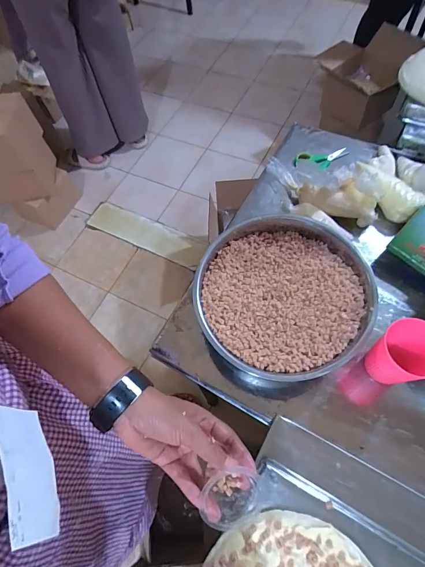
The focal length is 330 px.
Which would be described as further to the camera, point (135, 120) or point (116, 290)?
point (135, 120)

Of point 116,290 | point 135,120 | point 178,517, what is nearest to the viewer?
point 178,517

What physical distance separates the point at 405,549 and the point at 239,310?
326 mm

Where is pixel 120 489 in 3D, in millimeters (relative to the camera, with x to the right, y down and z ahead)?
(-129, 291, 468)

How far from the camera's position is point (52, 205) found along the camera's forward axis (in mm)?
1461

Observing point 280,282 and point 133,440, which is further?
point 280,282

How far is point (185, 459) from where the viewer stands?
1.139 ft

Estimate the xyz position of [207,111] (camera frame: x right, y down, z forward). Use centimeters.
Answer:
(-2.8, -97.9, 188.5)

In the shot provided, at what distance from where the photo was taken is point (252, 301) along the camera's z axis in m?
0.502

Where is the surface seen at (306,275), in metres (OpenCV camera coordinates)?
(0.144, -0.012, 0.511)

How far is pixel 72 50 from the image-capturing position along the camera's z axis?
1.309 metres

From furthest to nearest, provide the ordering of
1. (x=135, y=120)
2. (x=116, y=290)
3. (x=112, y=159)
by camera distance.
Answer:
(x=112, y=159) > (x=135, y=120) > (x=116, y=290)

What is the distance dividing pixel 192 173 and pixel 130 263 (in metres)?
0.552

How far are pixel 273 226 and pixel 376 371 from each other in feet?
0.893

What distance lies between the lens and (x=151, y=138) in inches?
69.48

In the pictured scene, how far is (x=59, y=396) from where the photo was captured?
389 millimetres

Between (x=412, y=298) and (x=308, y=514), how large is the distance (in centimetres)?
40.2

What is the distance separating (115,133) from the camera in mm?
1660

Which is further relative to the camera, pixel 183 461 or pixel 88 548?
pixel 88 548

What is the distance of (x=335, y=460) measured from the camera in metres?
0.414

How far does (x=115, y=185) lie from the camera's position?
1.711m

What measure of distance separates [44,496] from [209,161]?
1.591m

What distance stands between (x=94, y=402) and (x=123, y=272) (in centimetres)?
114.5
